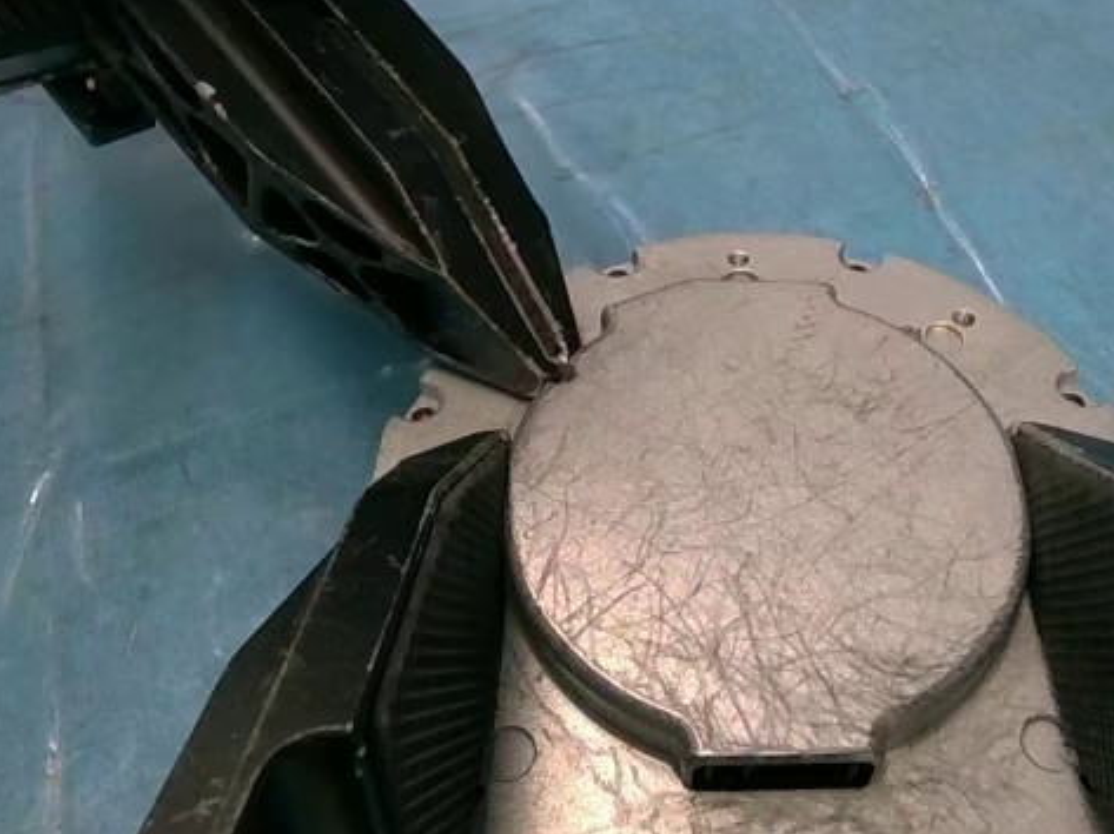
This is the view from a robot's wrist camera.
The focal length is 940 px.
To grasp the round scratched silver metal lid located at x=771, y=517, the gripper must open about 5.1 centimeters.
